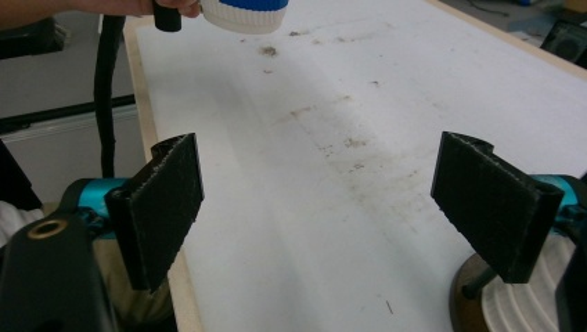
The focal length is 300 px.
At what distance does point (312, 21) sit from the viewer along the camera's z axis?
19.58 inches

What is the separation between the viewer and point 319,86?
36.7 cm

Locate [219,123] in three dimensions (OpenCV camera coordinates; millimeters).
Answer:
(-78, -44, 319)

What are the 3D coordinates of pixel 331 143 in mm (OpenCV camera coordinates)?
(38, -22, 299)

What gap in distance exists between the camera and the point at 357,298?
19.8 cm

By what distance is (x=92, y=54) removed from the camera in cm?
179.5

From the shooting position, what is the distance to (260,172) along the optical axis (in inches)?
10.74

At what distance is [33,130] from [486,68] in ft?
5.555

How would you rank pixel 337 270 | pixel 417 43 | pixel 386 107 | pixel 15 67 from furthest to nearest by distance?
pixel 15 67 → pixel 417 43 → pixel 386 107 → pixel 337 270

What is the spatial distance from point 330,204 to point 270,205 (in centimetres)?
4.9

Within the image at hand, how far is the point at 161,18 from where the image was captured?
0.268 meters

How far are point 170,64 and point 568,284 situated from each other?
438mm

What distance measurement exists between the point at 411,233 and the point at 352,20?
0.400 metres

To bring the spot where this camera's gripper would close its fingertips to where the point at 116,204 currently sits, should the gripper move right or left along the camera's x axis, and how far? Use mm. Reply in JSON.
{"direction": "left", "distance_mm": 47}

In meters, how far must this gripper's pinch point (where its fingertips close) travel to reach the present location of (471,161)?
0.050

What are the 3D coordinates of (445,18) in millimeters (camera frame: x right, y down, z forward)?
(258, -250, 508)

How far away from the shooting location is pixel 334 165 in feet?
0.915

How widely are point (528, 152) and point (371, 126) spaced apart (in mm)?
151

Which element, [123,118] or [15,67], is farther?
[15,67]

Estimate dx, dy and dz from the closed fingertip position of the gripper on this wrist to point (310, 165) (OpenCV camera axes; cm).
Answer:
(0.7, -0.7, 16.6)

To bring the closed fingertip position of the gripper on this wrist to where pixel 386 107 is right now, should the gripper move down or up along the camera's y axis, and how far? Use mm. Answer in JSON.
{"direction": "up", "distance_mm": 72}

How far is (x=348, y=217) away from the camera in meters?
0.240

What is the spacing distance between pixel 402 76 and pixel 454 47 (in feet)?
0.414

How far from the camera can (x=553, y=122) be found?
0.322m

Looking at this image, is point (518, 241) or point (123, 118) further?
point (123, 118)

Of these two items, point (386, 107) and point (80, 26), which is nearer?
point (386, 107)

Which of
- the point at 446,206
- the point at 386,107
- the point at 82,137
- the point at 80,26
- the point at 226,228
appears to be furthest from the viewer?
the point at 80,26
